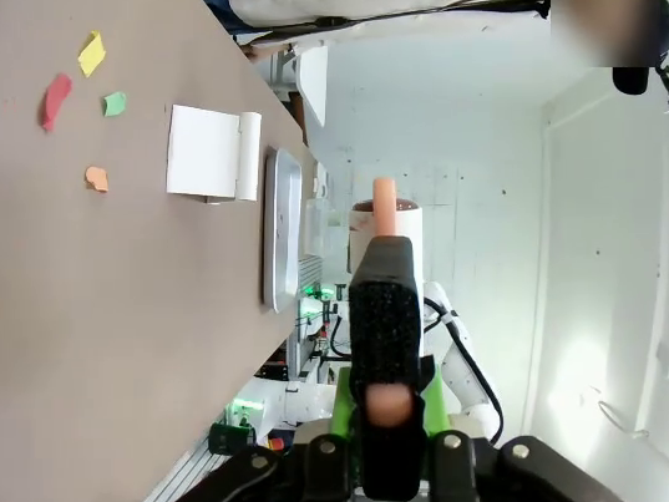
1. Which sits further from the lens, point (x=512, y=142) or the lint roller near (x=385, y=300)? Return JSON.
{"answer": "point (x=512, y=142)"}
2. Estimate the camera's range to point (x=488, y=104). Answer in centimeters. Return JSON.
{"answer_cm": 369.9}
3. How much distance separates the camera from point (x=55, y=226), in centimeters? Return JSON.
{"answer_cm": 29.8}
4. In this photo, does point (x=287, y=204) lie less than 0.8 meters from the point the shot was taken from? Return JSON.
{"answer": false}
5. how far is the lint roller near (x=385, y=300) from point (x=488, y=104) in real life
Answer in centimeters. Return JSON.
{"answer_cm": 405.6}
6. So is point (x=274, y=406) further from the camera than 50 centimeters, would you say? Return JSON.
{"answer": true}
